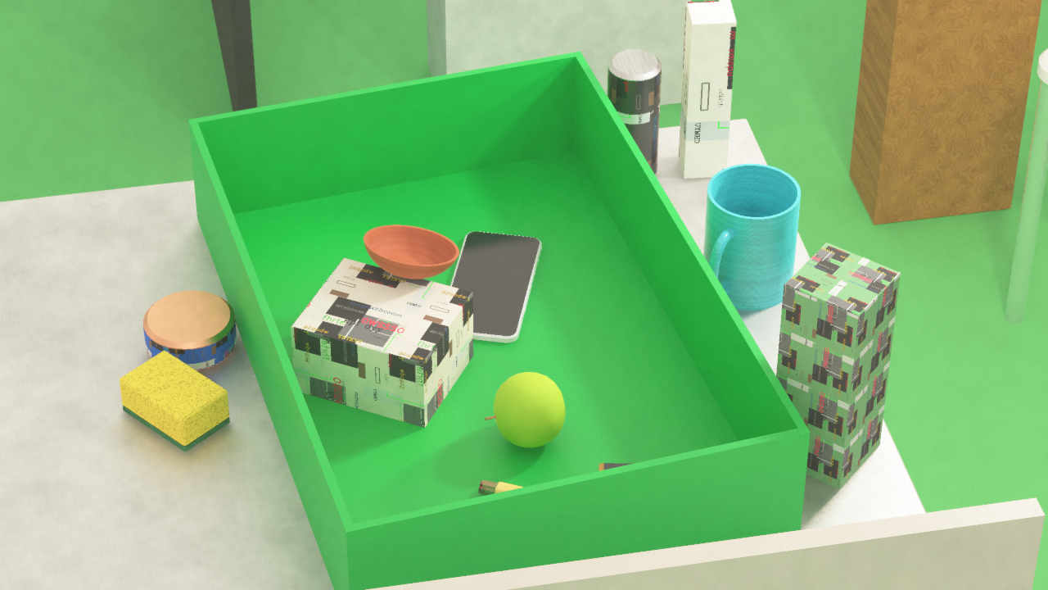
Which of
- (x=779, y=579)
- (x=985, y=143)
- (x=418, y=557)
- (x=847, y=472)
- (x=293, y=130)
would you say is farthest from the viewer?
(x=985, y=143)

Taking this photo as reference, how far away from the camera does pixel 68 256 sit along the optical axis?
8.502 feet

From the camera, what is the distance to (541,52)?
169.27 inches

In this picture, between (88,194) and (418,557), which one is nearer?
(418,557)

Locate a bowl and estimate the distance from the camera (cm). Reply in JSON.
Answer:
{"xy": [410, 251], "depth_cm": 247.5}

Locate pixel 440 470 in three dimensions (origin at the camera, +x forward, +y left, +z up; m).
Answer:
(2.349, 0.074, -0.156)

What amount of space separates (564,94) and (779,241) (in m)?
0.315

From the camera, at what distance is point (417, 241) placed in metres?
2.479

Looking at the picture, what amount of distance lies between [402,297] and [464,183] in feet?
0.966

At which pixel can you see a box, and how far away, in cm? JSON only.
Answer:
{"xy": [838, 356], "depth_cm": 225.0}

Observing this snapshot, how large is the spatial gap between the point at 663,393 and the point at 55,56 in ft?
7.689

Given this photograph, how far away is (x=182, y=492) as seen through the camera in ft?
7.645

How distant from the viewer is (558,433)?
235.7 centimetres

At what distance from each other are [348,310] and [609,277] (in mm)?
293

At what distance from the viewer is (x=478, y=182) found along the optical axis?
8.806ft

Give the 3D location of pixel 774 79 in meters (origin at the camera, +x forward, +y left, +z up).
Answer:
(4.479, -0.422, 0.363)

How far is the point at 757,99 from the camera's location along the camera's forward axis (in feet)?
14.545

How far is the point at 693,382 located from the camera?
8.018 ft
